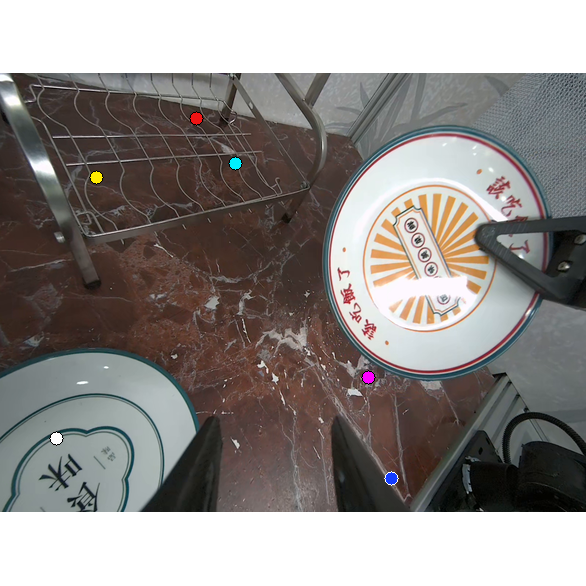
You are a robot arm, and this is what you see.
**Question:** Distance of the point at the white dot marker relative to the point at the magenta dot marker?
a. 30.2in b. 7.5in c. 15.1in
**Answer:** c

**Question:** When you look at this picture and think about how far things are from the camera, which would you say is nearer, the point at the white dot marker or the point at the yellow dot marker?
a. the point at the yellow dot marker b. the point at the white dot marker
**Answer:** b

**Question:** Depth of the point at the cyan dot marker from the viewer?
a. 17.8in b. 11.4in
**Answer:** a

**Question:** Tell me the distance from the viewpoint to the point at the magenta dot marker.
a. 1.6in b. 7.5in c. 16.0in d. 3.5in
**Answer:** c

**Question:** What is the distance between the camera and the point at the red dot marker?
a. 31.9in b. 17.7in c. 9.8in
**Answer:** b

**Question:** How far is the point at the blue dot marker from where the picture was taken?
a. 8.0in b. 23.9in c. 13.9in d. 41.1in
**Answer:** c

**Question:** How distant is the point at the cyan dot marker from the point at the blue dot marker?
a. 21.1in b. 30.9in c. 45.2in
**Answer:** a

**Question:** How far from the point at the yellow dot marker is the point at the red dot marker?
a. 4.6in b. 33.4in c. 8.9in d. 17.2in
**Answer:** c

